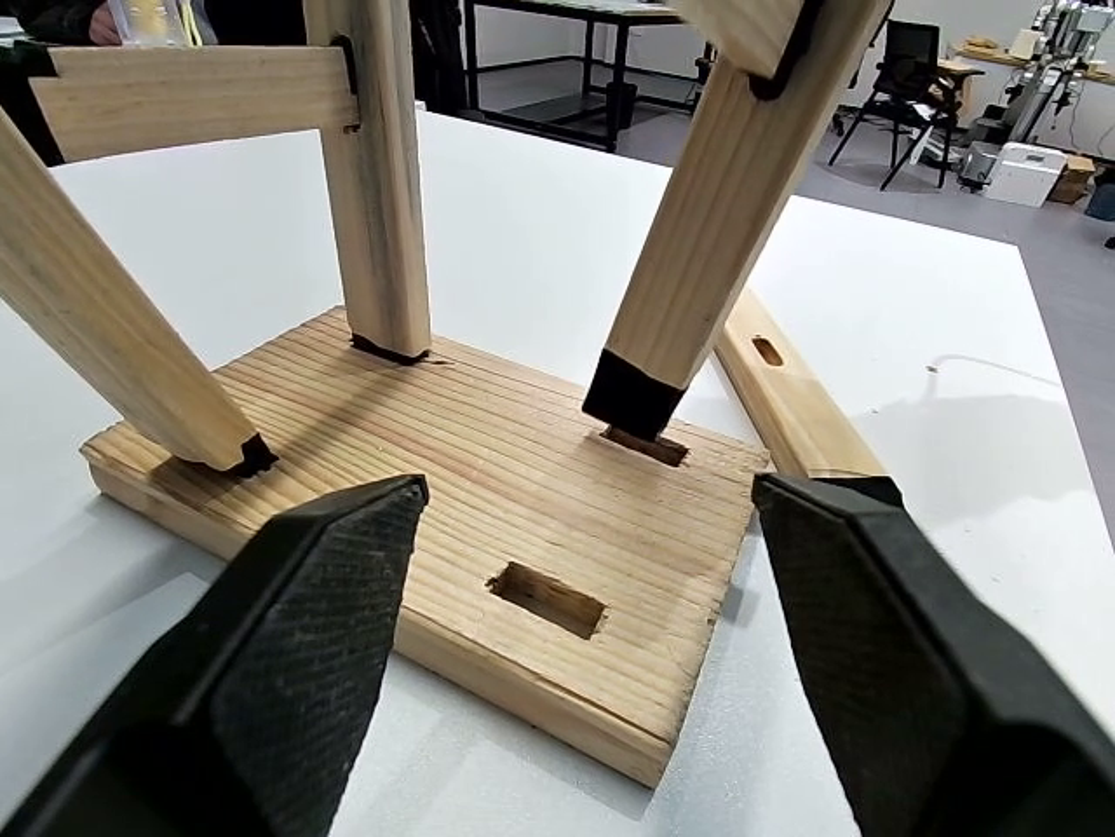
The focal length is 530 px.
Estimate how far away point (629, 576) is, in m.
0.18
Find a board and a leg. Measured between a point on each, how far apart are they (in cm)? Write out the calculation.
Board: pixel (575, 558), depth ≈ 17.8 cm
Leg: pixel (370, 161), depth ≈ 19.6 cm
Difference in the image plane ≈ 16.3 cm
Depth difference = 19.6 - 17.8 = 1.8 cm
Straight-line distance = sqrt(difference in the image plane^2 + depth difference^2) = sqrt(16.3^2 + 1.8^2) = 16.4 cm
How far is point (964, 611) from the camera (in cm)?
5.5
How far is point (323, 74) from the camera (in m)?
0.17
